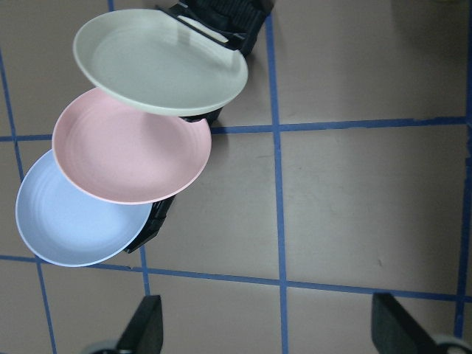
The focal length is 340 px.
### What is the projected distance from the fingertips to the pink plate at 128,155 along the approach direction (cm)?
Estimated 30.7 centimetres.

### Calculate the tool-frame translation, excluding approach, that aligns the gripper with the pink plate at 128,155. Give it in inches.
The alignment correction needed for the pink plate at 128,155 in the end effector's frame is 6.4 inches to the left and 2.1 inches up.

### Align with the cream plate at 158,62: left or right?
The cream plate at 158,62? left.

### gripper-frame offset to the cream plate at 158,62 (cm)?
Go 11.1 centimetres to the left, 16.9 centimetres up and 27.8 centimetres forward.

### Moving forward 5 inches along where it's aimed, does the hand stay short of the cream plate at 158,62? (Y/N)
Y

